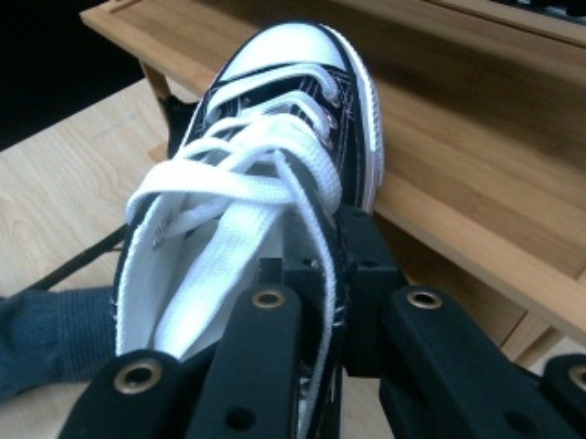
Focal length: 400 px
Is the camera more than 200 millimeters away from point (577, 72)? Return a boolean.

True

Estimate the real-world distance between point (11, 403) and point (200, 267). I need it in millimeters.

352 millimeters

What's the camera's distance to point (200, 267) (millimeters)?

Looks like 105 millimeters.

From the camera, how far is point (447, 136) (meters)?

Approximately 0.233 meters.

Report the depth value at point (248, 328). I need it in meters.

The camera is 0.065 meters from point (248, 328).

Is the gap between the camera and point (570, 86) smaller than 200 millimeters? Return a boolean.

False

